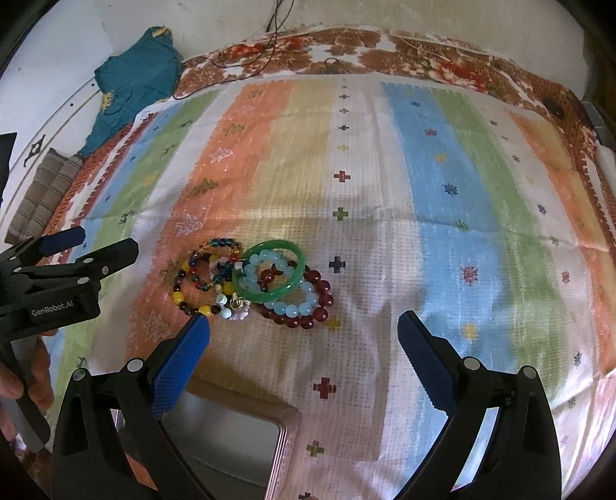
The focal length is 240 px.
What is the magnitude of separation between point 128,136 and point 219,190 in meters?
0.516

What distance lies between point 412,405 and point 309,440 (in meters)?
0.093

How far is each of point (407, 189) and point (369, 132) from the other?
12.3 cm

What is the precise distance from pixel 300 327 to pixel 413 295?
4.33 inches

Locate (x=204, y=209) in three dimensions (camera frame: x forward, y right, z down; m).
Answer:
(0.289, -0.137, -0.056)

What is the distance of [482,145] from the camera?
0.296 meters

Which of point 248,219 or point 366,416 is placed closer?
point 366,416

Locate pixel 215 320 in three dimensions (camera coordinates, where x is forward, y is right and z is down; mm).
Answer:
(220, -93, 69)

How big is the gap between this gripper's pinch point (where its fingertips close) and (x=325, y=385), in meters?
0.093

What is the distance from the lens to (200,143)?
0.363m

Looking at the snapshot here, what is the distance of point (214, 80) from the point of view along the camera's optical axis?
532 mm

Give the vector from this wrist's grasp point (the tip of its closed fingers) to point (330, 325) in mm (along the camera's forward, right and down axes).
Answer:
(74, 19, 29)

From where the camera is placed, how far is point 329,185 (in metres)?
0.274

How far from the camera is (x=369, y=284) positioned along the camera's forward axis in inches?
8.45

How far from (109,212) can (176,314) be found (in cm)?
29.0

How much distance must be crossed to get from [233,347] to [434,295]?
0.651ft

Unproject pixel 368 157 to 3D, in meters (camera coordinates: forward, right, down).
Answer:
(0.292, 0.081, -0.127)

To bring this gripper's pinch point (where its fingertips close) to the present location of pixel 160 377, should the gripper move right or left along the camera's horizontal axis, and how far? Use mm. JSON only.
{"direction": "left", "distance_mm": 52}

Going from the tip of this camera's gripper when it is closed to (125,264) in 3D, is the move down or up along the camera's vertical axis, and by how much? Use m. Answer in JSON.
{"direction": "up", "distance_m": 0.028}

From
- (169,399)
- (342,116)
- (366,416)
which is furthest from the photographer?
(342,116)

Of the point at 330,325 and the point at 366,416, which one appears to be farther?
the point at 330,325

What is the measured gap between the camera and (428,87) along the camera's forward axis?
400 mm

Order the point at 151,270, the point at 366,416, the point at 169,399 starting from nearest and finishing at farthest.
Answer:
the point at 169,399 → the point at 366,416 → the point at 151,270

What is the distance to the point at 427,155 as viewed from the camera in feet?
0.940

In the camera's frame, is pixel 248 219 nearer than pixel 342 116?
Yes

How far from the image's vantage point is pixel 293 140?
0.328 metres

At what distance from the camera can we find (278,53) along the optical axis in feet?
1.757
